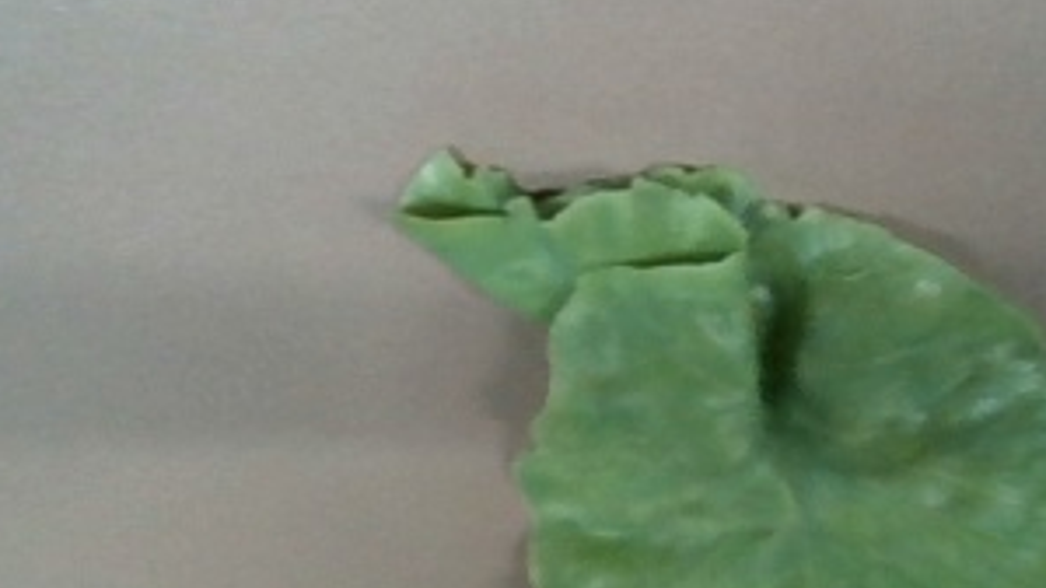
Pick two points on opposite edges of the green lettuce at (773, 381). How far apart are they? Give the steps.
Real size ~ 10.1 cm
Edges: (520, 474), (1003, 298)
Apparent size = sqrt((1003 - 520)**2 + (474 - 298)**2) = 514 px
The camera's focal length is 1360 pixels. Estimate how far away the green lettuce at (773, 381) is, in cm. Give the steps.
Distance from the camera = focal length * real size / apparent size = 1360 * 10.1 / 514 = 26.7 cm
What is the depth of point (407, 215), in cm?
25.9
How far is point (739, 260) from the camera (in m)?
0.25
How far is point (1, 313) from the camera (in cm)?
26.8
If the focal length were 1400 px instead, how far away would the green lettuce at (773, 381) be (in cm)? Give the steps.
Distance from the camera = focal length * real size / apparent size = 1400 * 10.1 / 514 = 27.5 cm
